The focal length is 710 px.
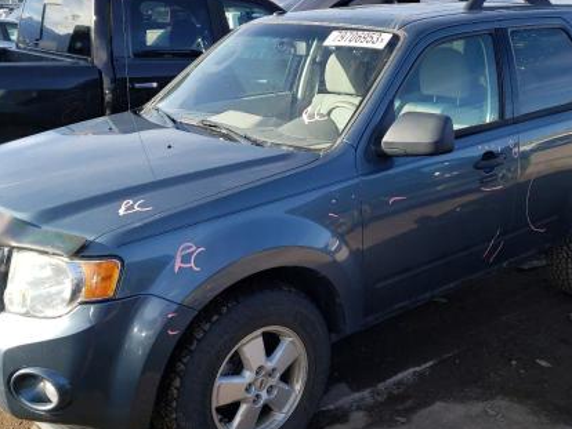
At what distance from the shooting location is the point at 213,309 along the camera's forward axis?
2.65m

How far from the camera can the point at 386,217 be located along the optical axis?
10.3 ft

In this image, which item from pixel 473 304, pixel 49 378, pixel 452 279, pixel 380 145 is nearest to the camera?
pixel 49 378

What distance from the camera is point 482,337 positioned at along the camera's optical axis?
162 inches

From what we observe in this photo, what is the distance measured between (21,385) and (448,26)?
2.54 meters

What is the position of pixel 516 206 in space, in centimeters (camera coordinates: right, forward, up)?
(126, 385, 5)

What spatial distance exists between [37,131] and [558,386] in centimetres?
374

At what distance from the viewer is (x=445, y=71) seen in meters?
3.57

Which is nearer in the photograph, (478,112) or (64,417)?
(64,417)

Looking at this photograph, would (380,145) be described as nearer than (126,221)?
No

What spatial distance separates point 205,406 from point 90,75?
11.1 ft

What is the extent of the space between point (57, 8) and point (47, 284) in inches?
186

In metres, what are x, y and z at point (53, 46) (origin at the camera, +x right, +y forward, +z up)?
(-2.08, 6.43, 1.51)

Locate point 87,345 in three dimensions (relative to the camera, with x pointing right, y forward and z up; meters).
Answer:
(-0.65, 2.33, -0.43)

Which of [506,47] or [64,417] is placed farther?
[506,47]

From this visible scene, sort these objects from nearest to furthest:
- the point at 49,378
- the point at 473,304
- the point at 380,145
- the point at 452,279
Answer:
the point at 49,378
the point at 380,145
the point at 452,279
the point at 473,304

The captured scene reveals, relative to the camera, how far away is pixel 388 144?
3028 mm

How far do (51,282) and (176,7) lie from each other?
445cm

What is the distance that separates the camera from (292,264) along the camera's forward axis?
9.12 ft

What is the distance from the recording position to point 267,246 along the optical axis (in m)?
2.66

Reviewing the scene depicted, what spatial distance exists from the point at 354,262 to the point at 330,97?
2.73 ft

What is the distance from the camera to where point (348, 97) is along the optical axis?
3.30m

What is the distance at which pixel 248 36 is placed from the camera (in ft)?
13.4
